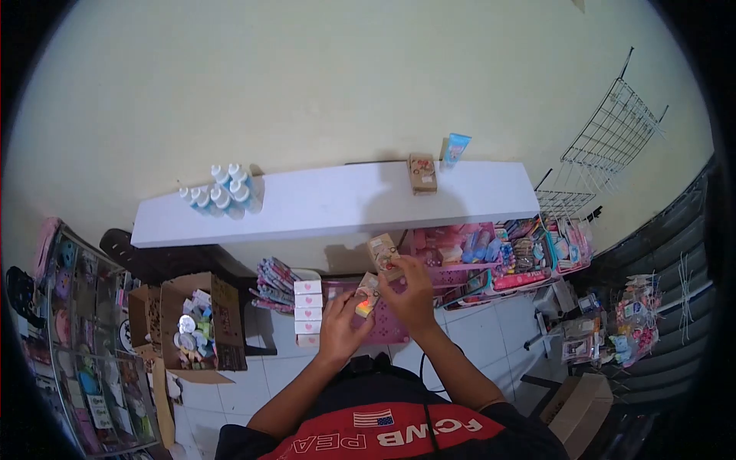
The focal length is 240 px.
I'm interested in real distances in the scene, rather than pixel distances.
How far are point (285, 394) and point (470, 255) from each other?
60.9 cm

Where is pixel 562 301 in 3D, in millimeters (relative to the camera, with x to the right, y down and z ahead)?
(1406, 540, 1144)

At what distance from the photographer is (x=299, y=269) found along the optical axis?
120.4 cm

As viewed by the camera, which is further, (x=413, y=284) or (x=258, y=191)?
(x=258, y=191)

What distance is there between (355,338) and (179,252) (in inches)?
37.54

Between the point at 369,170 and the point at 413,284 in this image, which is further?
the point at 369,170

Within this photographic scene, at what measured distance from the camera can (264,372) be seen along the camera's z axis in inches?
44.04

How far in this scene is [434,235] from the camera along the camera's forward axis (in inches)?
27.29

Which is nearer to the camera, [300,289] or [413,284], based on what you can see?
[413,284]

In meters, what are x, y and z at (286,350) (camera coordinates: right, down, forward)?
(-0.457, 0.753, 1.227)

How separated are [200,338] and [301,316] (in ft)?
1.972

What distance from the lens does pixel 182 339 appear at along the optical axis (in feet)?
2.151

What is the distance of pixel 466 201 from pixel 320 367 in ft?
1.477

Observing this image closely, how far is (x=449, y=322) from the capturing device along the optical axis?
135.7cm

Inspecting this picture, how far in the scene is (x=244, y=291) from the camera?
137.5 cm

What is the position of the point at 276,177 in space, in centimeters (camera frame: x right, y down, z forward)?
(-20.9, -11.5, 53.9)

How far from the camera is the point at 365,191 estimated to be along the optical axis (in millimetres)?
504

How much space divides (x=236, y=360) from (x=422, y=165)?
0.952 metres

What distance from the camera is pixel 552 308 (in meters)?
1.204

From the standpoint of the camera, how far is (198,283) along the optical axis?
2.941 ft

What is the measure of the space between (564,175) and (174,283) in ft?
5.284
